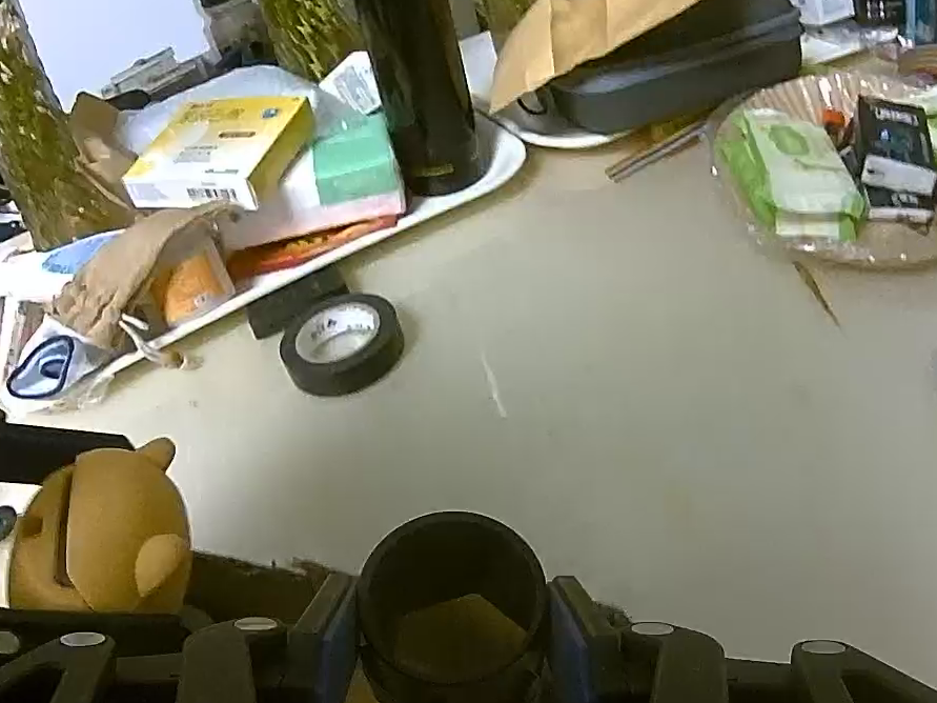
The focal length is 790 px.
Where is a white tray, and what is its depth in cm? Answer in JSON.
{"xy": [497, 161], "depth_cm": 58.5}
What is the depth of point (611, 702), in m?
0.093
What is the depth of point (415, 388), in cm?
44.2
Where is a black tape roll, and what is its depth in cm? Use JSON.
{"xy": [344, 345], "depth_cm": 48.6}
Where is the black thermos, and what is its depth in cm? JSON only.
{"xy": [411, 41], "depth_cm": 50.0}
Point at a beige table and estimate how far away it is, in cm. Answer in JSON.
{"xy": [675, 413], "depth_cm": 38.6}
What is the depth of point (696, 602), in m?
0.311
